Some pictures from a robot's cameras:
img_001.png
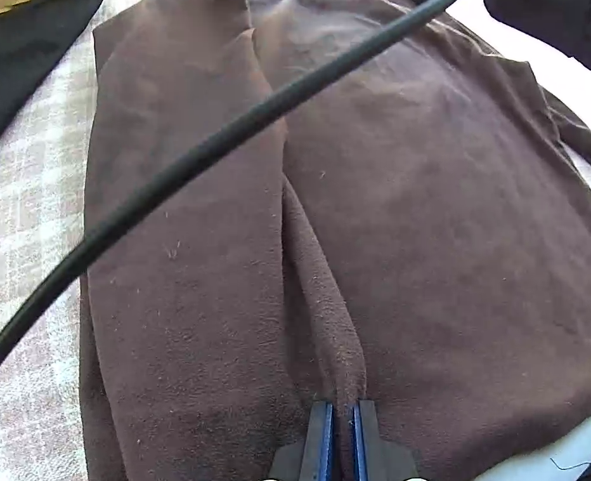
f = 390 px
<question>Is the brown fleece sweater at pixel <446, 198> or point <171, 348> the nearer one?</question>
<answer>point <171, 348></answer>
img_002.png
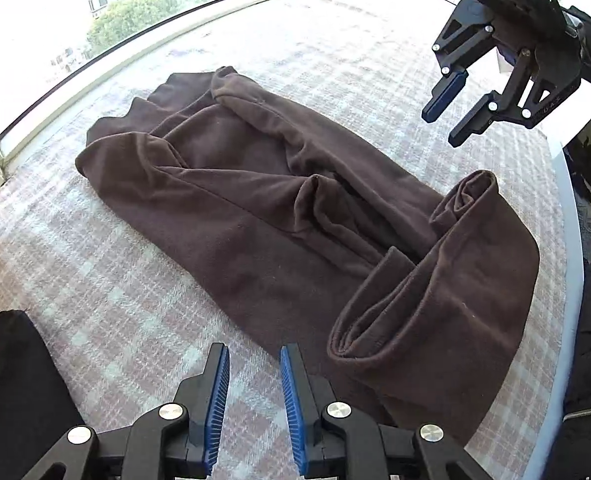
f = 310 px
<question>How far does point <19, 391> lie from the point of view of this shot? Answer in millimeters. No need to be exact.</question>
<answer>136</answer>
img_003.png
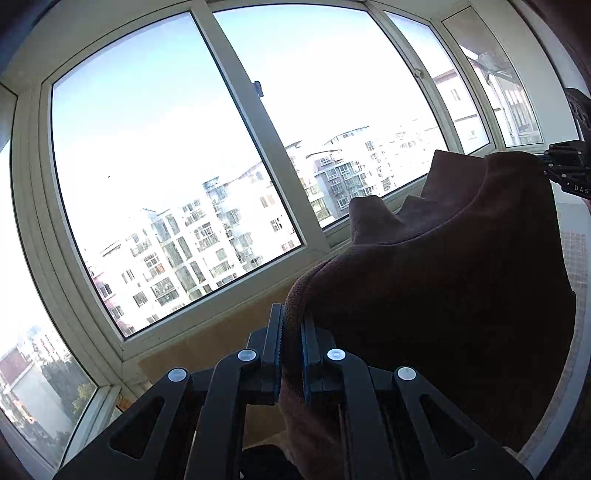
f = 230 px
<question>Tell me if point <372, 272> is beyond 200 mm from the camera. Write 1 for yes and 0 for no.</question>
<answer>0</answer>
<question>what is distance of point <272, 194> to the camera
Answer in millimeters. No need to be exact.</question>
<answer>570</answer>
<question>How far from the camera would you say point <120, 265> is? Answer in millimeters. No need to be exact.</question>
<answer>479</answer>
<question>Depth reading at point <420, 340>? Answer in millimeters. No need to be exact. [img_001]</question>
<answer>180</answer>
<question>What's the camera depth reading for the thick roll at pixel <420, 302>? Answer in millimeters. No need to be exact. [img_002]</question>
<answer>179</answer>
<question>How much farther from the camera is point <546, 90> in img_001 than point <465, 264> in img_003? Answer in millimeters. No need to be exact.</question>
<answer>241</answer>
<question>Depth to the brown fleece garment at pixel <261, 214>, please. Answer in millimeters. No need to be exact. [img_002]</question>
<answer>230</answer>
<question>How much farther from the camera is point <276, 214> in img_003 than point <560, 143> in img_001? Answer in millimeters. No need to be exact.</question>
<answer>249</answer>
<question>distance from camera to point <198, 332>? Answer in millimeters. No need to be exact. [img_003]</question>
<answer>506</answer>
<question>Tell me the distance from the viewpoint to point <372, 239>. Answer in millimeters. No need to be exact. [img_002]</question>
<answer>242</answer>
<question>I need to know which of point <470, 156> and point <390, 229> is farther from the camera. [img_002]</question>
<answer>point <470, 156></answer>
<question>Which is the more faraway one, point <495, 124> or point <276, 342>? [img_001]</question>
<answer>point <495, 124></answer>
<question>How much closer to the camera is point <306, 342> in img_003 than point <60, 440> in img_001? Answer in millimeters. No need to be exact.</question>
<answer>38</answer>
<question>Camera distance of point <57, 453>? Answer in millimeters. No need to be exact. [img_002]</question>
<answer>42</answer>
